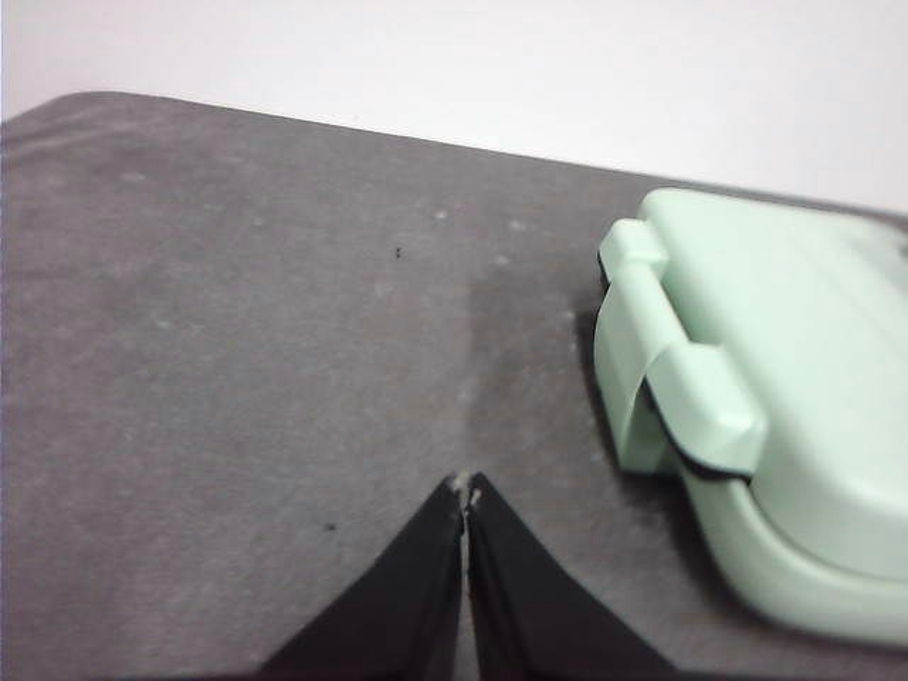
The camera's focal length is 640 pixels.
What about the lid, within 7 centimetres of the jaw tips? no
